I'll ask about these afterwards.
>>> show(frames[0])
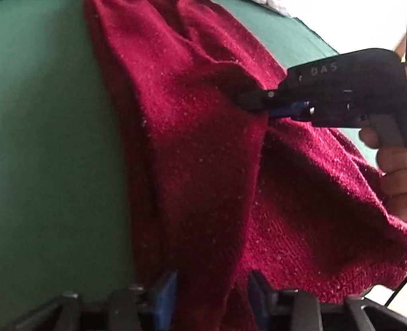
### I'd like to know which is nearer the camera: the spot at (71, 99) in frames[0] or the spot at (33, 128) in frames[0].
Pretty sure it's the spot at (33, 128) in frames[0].

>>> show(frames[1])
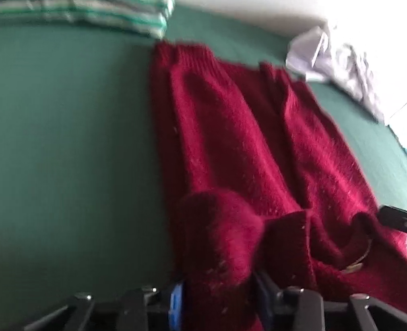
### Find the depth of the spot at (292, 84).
About 38.7 cm.

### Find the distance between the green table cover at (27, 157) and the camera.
Roughly 18.9 cm from the viewpoint.

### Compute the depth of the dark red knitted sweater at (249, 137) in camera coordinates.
Looks like 25.5 cm.

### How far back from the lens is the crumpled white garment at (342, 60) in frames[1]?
It's roughly 54.0 cm from the lens.

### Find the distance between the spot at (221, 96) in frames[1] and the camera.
About 29.0 cm.

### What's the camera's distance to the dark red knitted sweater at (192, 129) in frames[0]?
The camera is 21.9 cm from the dark red knitted sweater at (192, 129) in frames[0].

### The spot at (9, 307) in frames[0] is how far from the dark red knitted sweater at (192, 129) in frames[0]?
It comes to 16.9 cm.

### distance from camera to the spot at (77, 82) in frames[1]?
25.9 cm.

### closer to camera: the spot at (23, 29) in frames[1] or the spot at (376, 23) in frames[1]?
Looks like the spot at (23, 29) in frames[1].

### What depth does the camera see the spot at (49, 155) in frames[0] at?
Roughly 20.3 cm.

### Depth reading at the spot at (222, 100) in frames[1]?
Close to 28.4 cm.

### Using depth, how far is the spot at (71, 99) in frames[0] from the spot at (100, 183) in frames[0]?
My estimate is 10.1 cm.

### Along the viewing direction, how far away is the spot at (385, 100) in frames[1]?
55.0 cm, roughly.

